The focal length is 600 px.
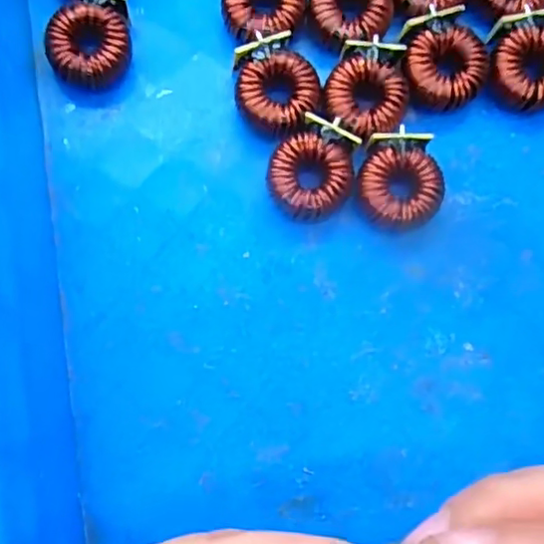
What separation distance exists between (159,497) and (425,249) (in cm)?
15.9

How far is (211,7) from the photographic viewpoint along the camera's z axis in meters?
0.288

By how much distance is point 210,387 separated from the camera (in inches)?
10.07

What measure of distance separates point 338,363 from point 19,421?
135 mm

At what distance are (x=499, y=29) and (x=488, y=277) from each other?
0.109 m

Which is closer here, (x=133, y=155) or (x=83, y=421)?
(x=83, y=421)

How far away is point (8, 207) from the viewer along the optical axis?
0.202 meters

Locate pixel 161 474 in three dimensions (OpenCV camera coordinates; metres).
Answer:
(-0.047, 0.086, 0.245)

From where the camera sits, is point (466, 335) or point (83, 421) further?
point (466, 335)

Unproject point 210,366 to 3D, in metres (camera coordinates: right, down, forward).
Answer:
(-0.027, 0.041, 0.257)

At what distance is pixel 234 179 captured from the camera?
0.275 metres

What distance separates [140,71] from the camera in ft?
0.917

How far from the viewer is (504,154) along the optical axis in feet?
0.944

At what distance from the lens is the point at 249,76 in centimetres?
26.8

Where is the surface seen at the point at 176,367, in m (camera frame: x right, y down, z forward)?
(-0.042, 0.041, 0.255)

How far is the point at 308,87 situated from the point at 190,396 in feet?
0.470

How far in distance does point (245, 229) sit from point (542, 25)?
0.156 m

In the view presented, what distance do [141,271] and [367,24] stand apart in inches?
5.78

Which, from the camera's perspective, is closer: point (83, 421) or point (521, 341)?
point (83, 421)

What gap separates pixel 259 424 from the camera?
25.3 centimetres

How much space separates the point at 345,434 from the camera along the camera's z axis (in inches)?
10.10
